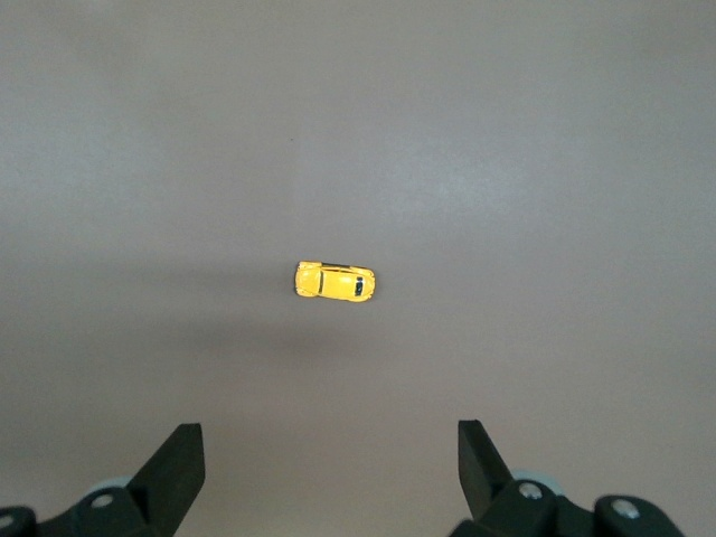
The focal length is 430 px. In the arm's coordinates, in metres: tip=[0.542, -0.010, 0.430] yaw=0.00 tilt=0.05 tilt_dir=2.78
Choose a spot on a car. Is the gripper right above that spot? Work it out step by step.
Car: at (341, 282)
Where the gripper would land: (363, 285)
Offset right in the picture ≈ -0.027 m
Offset up in the picture ≈ 0.006 m
Picture right, in the arm's axes = (cos(yaw), sin(yaw)) = (cos(0.00), sin(0.00)) = (1.000, 0.000)
Picture up, in the arm's axes = (-sin(yaw), cos(yaw)) = (0.000, 1.000)
Move = offset right × picture right + offset up × picture up = -0.027 × (1.000, 0.000) + 0.006 × (0.000, 1.000) = (-0.027, 0.006) m
Goal = tip + move = (0.542, -0.010) + (-0.027, 0.006) = (0.515, -0.004) m
Distance to move = √((-0.027)² + 0.006²) = 0.028 m
Lined up (within 0.02 m)? 0.028 ≥ 0.02, so no
